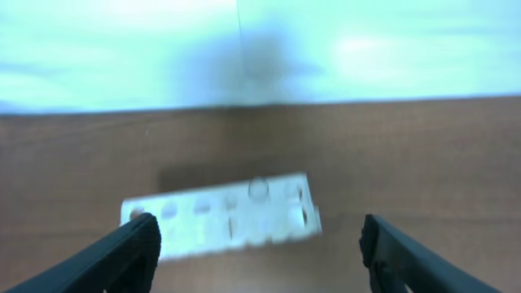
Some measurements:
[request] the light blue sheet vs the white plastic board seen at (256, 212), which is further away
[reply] light blue sheet
